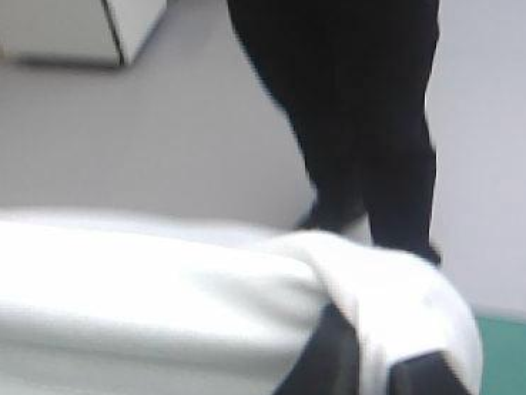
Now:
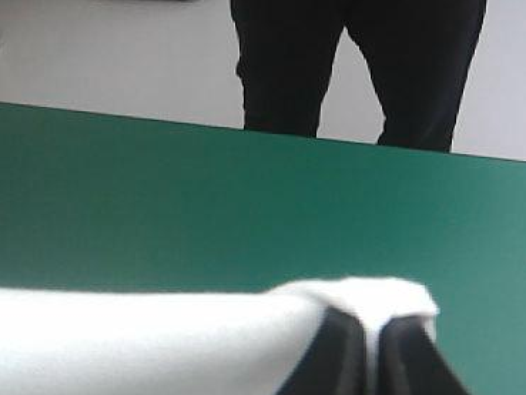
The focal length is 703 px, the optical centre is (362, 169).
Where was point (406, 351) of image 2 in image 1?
on the gripper
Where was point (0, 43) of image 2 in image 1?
out of view
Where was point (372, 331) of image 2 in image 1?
on the gripper
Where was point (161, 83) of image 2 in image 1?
[82, 164]
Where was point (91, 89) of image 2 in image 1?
[4, 170]
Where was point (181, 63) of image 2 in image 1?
[106, 142]
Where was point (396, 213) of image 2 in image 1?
hidden
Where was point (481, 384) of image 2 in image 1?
out of view
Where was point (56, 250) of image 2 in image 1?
out of view
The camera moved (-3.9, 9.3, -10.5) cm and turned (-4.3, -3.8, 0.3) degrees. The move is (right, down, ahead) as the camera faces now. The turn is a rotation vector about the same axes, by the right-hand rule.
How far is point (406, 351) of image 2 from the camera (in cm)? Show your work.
Same point in image 1: it moves with the camera, so can't triangulate
Estimated depth ≈ 10.0 cm
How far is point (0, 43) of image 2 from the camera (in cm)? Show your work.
Same point in image 1: out of view, so can't triangulate
Estimated depth ≈ 215.8 cm
